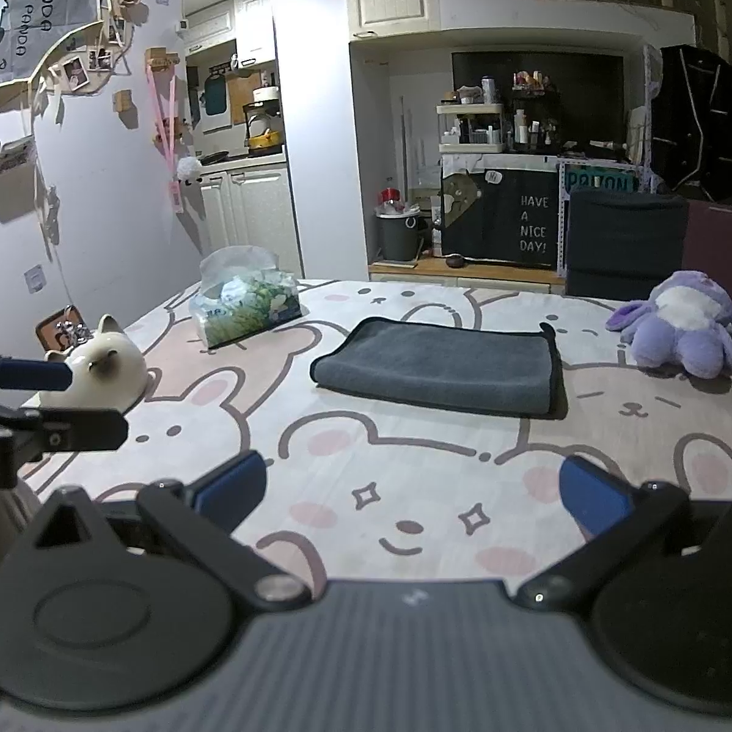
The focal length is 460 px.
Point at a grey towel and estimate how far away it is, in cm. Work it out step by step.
Location: (391, 360)
Opposite edges: (315, 360), (560, 371)
Size in pixels = sqrt((560 - 315)^2 + (371 - 360)^2) = 245 px
True size ≈ 31.2 cm
Depth = focal length * true size / size in pixels = 460 * 31.2 / 245 = 58.6 cm
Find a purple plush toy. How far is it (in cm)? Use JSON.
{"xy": [687, 314], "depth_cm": 54.2}
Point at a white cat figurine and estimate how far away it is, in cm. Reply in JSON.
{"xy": [107, 366], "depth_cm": 51.0}
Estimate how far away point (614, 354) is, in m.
0.60
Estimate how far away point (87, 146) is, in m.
0.86
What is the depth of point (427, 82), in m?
2.32
